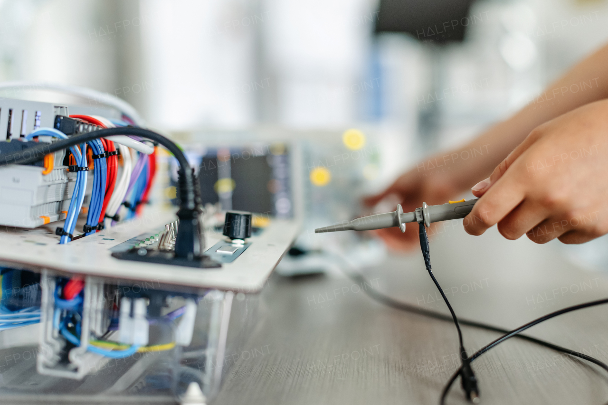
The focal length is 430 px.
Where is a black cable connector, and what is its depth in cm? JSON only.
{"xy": [464, 355], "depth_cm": 28.9}
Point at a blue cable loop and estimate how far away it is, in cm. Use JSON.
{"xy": [79, 179], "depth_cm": 30.4}
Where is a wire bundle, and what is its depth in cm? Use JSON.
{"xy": [105, 177], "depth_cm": 31.9}
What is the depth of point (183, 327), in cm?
25.0
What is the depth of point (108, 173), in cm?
32.8
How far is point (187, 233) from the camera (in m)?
0.26
